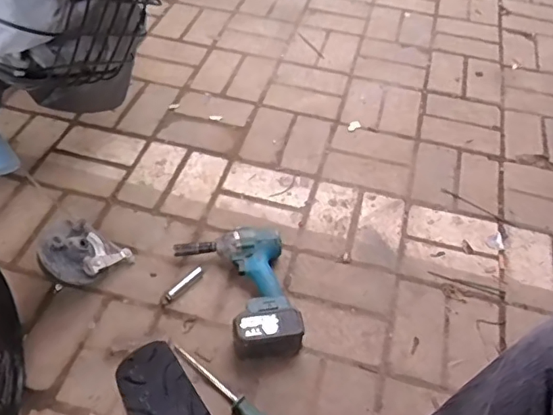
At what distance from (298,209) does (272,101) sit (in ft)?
1.128

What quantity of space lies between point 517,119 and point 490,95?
9.6 centimetres

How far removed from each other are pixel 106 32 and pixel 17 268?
53.7 centimetres

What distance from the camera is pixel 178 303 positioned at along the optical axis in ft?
2.980

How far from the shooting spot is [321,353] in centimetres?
86.3

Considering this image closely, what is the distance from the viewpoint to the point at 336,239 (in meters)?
1.009

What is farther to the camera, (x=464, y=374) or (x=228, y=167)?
(x=228, y=167)

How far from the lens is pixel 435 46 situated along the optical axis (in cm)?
142.2

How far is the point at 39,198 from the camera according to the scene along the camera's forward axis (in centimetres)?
105.4

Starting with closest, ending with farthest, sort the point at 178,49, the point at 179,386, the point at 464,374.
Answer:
the point at 179,386 → the point at 464,374 → the point at 178,49

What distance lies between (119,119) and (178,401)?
2.885ft

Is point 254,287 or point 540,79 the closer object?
point 254,287

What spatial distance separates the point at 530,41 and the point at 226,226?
3.426 ft

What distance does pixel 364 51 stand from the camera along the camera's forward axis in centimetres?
138.9

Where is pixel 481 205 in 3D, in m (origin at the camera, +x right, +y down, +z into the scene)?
(0.433, -0.004, 1.081)

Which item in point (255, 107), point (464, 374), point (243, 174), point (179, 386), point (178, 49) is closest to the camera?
point (179, 386)

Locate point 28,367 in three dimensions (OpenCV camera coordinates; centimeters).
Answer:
(-40.0, 25.7, 82.2)

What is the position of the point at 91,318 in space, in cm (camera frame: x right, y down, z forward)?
(-31.9, 19.2, 88.1)

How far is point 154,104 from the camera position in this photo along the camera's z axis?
1246 millimetres

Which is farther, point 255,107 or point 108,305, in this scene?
point 255,107

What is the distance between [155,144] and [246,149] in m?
0.206

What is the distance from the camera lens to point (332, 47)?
4.606ft

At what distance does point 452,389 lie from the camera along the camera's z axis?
0.834m
